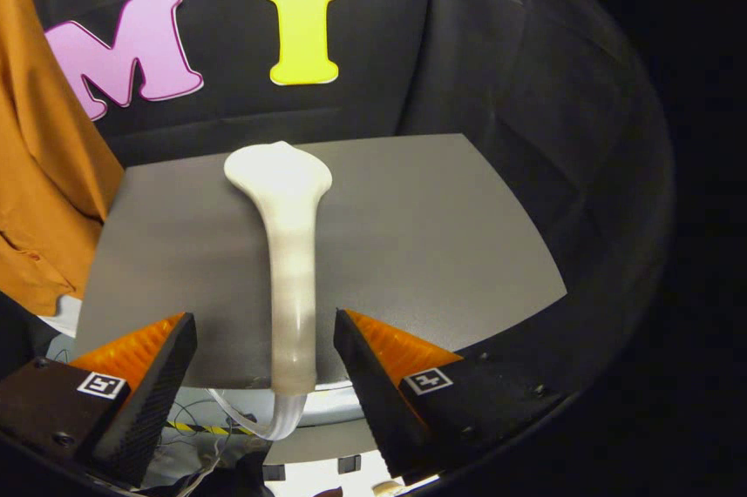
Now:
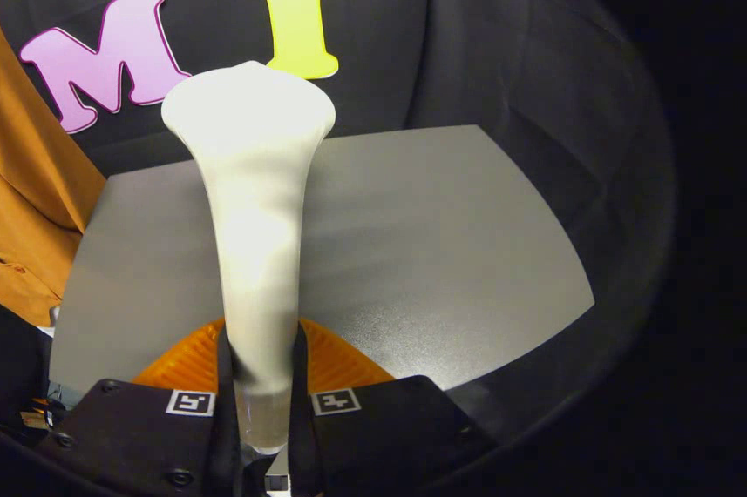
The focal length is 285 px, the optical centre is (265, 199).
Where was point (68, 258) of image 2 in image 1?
[91, 246]
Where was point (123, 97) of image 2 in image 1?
[133, 92]
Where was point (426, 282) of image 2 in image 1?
[414, 264]
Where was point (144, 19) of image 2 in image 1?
[160, 19]
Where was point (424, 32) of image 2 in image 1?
[420, 44]
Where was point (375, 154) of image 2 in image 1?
[372, 158]
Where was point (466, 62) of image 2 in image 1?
[459, 74]
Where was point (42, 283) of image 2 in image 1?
[56, 270]
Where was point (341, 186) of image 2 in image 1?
[344, 184]
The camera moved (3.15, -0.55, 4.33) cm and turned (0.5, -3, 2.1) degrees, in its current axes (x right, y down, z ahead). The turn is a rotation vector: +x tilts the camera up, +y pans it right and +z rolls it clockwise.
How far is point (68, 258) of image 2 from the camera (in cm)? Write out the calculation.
In image 1: (91, 246)
Lens distortion: too large to triangulate
Depth ≈ 27.0 cm
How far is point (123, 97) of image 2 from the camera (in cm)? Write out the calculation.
In image 1: (133, 92)
Lens distortion: too large to triangulate
Depth ≈ 54.6 cm
